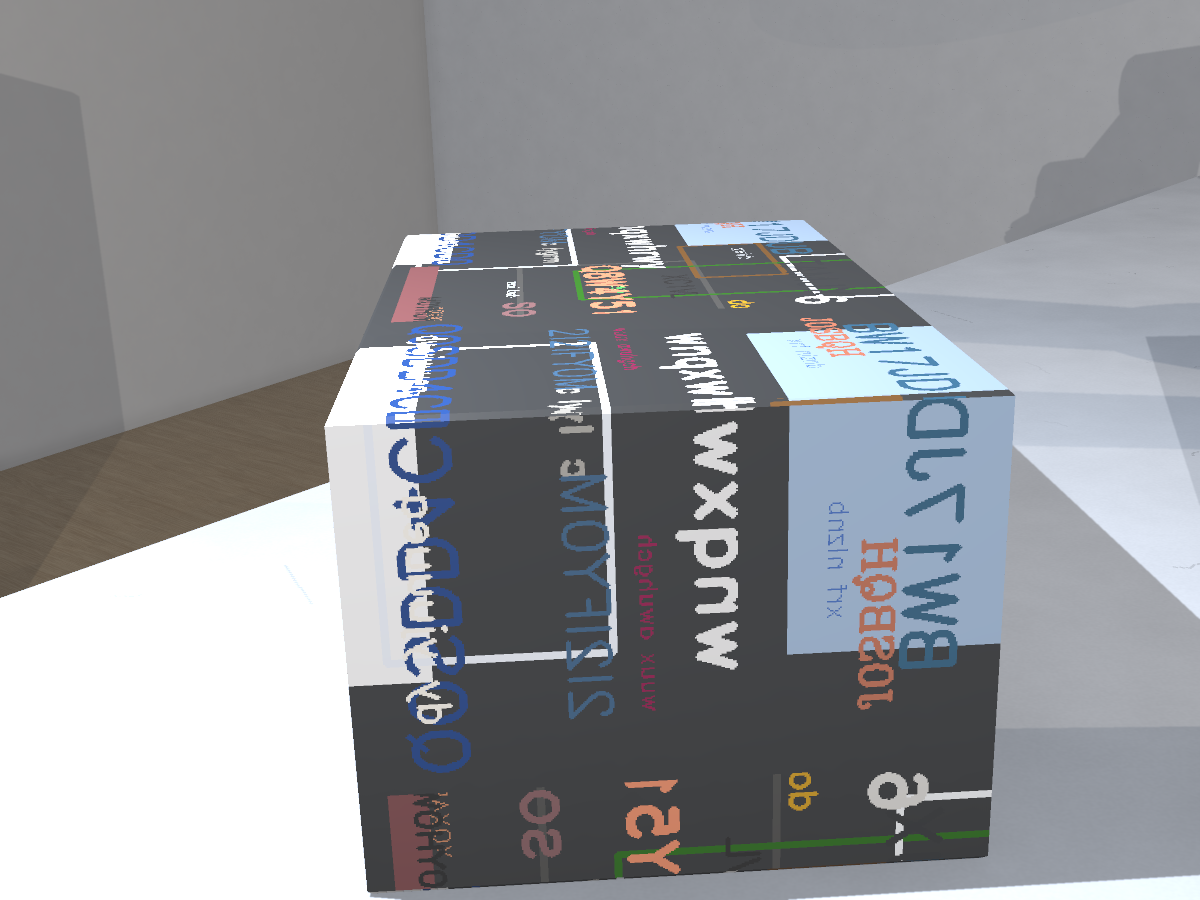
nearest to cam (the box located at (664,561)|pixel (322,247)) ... the box located at (664,561)
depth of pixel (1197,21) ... 3.11 m
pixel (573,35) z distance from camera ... 4.00 m
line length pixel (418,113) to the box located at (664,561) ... 4.26 m
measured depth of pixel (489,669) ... 0.21 m
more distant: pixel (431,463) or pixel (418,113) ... pixel (418,113)
